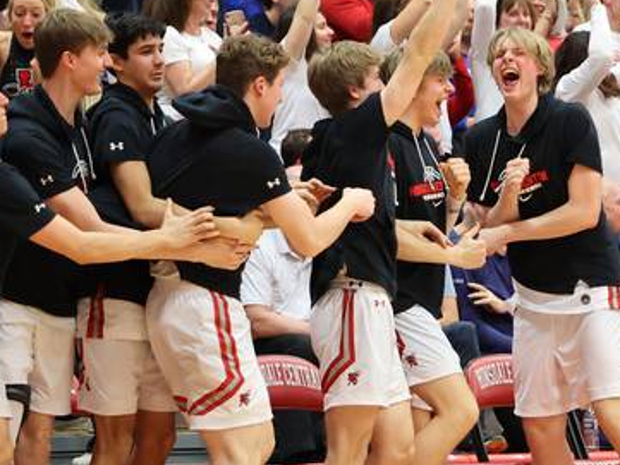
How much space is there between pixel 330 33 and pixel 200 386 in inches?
155

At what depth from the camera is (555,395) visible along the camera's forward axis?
25.4ft

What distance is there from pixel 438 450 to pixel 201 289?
1.30 m

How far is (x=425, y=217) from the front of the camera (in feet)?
25.0

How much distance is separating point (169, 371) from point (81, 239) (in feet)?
2.10

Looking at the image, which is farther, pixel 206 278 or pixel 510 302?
pixel 510 302

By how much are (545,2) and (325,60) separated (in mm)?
3483

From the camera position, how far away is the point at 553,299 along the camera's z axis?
7.75 metres

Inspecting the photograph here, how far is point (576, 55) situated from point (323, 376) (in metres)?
3.28

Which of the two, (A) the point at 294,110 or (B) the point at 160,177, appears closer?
(B) the point at 160,177

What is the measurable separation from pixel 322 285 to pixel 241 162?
855 millimetres

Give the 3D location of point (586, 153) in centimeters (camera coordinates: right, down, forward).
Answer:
(111, -32, 766)

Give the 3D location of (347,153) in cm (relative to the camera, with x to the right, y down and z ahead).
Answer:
(14, -30, 724)

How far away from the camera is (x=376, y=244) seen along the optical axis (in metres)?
7.31

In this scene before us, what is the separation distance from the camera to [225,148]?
673cm

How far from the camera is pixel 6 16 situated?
1004cm

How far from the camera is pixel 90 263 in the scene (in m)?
6.72

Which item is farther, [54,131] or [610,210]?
[610,210]

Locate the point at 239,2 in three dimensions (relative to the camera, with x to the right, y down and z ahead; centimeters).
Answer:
(-40, -132, 1105)

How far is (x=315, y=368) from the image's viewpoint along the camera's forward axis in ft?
26.5

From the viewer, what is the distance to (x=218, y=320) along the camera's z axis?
677 cm
